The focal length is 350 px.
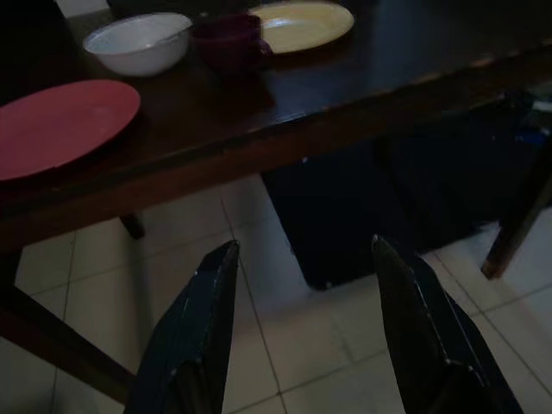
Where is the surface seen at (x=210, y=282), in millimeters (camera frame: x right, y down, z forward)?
(-16, 19, 83)

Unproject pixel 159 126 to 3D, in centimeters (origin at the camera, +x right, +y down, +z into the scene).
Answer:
(-13.7, -9.0, 40.3)

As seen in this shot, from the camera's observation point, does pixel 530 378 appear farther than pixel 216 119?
Yes

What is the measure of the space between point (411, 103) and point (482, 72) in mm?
90

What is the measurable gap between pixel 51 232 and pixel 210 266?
366 millimetres

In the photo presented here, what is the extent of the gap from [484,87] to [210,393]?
0.479 m

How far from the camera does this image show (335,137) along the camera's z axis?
409 mm

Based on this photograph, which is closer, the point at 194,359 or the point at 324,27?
the point at 194,359

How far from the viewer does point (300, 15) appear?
57.9 cm

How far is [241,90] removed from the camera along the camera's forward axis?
0.432 meters

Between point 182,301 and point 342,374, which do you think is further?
point 342,374

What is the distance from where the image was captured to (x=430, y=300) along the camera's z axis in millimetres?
76

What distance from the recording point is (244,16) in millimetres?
462

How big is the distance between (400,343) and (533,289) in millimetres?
1047

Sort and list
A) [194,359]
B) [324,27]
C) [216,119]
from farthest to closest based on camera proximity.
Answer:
1. [324,27]
2. [216,119]
3. [194,359]

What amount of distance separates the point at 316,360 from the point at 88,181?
2.327ft

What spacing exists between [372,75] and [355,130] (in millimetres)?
67

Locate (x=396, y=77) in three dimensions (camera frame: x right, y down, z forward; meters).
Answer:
(0.134, -0.144, 0.396)

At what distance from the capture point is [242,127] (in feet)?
1.229

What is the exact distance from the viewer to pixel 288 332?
91.7 cm

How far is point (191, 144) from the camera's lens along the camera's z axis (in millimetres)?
366

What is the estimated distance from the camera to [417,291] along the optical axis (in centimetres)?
7.9

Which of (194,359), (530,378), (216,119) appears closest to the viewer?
(194,359)
